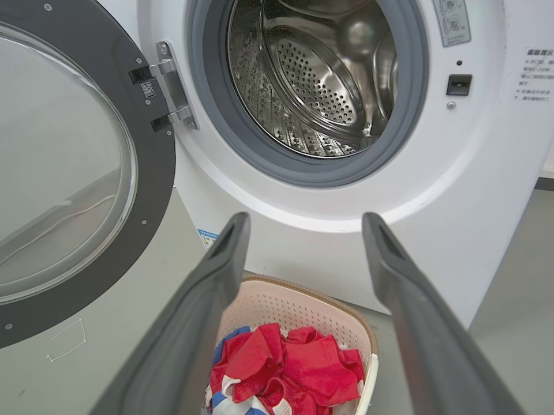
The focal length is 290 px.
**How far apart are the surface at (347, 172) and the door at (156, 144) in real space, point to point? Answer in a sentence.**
The surface at (347, 172) and the door at (156, 144) are 313 millimeters apart.

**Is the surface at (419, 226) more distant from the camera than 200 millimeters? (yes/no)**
yes

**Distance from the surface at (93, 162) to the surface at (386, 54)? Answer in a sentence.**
The distance separating the surface at (386, 54) and the surface at (93, 162) is roughly 619 millimeters.

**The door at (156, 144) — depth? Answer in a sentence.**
From the viewpoint of this photo, the door at (156, 144) is 484 millimeters away.

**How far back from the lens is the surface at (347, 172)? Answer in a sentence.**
From where the picture was taken, the surface at (347, 172) is about 420 millimeters away.

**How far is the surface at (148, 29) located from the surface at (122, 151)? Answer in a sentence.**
In the real scene, the surface at (148, 29) and the surface at (122, 151) are separated by 187 millimeters, point to point.

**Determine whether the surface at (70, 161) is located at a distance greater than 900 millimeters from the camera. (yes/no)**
no

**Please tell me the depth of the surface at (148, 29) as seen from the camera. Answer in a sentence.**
The photo places the surface at (148, 29) at a depth of 435 millimeters.

